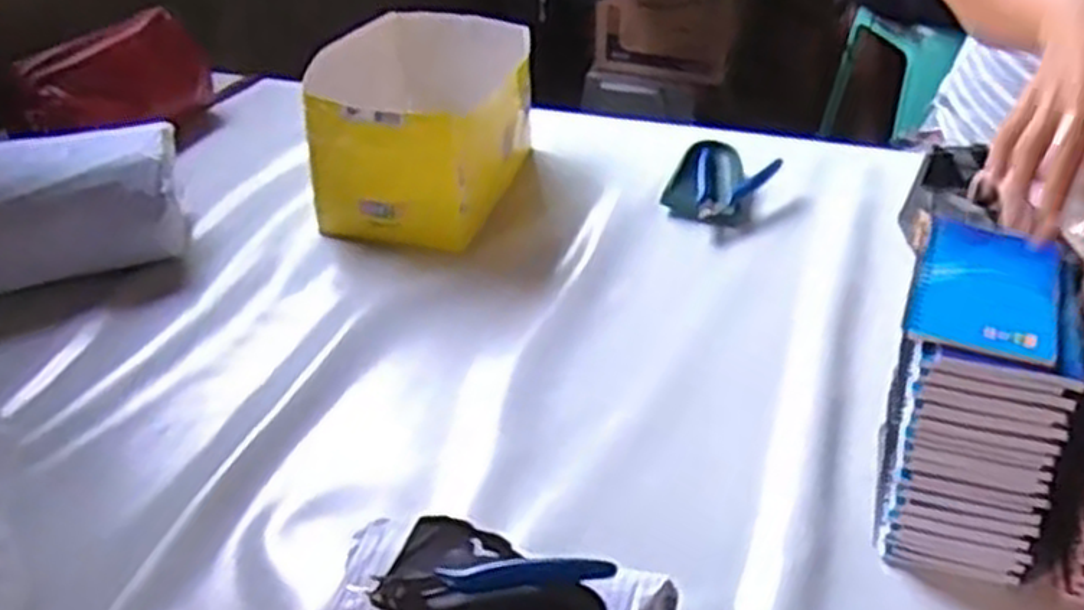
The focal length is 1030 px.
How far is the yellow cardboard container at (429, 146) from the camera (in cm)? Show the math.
Endpoints: (416, 10), (416, 249)
Real span ≈ 24.1 cm
Apparent span = 249 - 10 = 239 px
Depth = focal length × real span / apparent span = 1030 × 24.1 / 239 = 103.9 cm
